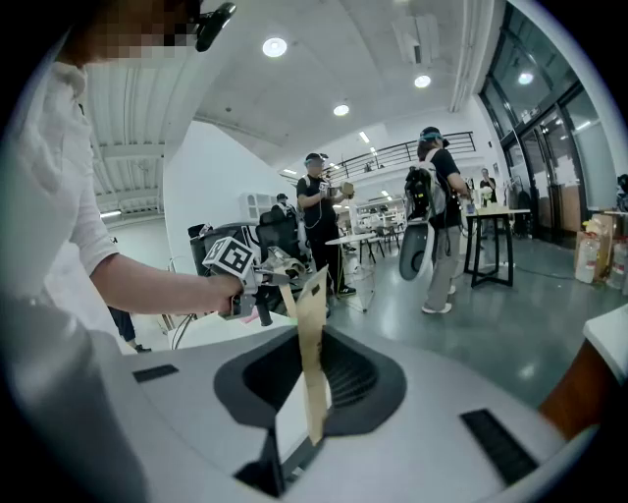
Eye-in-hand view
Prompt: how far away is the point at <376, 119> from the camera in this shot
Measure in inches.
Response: Around 172.7 in.

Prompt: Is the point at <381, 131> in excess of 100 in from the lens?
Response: Yes.

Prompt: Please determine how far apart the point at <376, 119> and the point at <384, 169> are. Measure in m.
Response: Approximately 2.138 m.

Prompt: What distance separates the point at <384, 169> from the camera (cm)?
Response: Its depth is about 485.7 cm.

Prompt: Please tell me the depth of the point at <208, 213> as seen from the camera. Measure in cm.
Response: That's 225.0 cm.

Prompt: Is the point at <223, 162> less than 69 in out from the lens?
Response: No.

